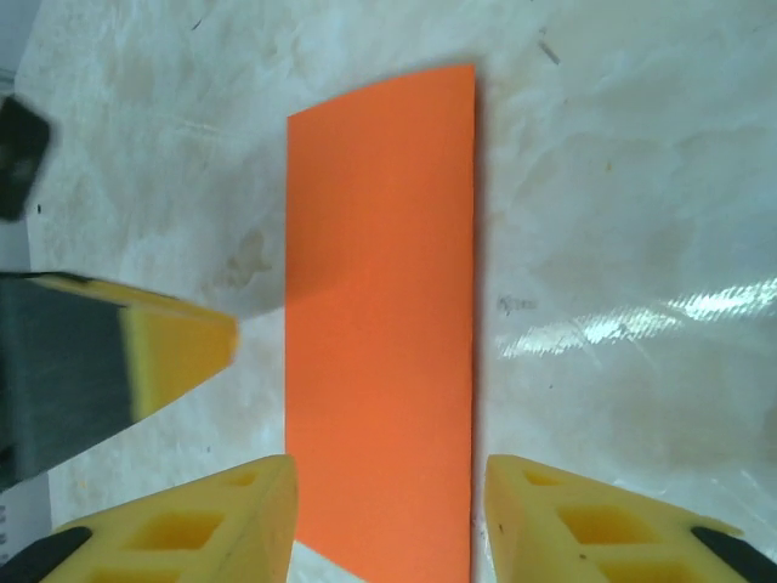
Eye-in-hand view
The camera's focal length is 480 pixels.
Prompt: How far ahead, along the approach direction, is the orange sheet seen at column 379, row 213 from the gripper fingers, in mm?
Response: About 121 mm.

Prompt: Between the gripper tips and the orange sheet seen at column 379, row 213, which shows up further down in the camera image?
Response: The gripper tips.

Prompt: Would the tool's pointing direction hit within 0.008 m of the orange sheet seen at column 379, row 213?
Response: No

